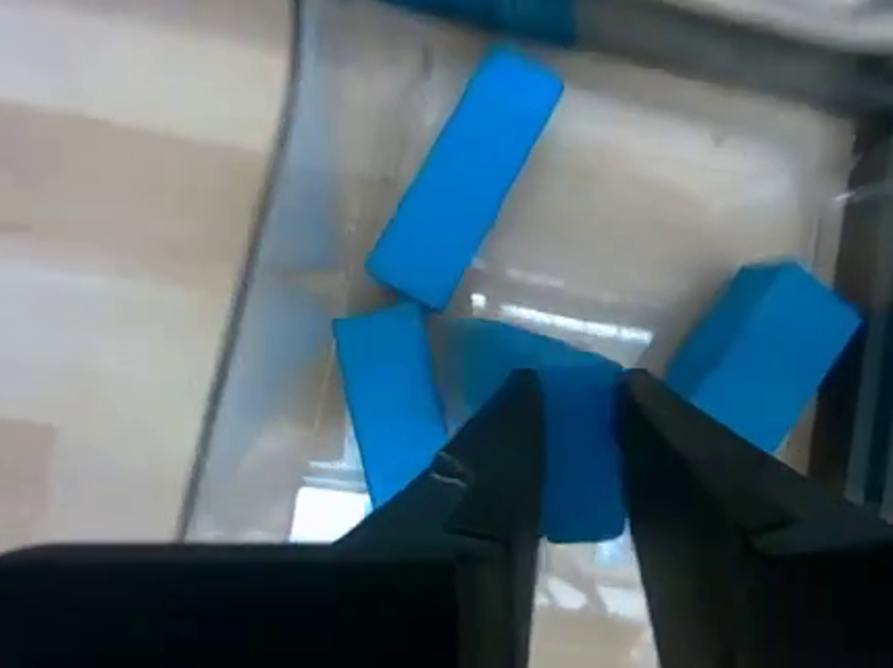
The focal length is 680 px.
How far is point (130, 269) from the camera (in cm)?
19.3
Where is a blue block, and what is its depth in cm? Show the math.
Location: (440, 223)
Endpoints: (401, 291), (533, 62)
Span in pixels = √((533 - 401)² + (291 - 62)²) = 264 px
Physical span ≈ 7.6 cm
Distance = focal length × physical span / span in pixels = 680 × 7.6 / 264 = 19.6 cm
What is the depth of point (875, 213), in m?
0.224
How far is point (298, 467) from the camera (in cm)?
19.9
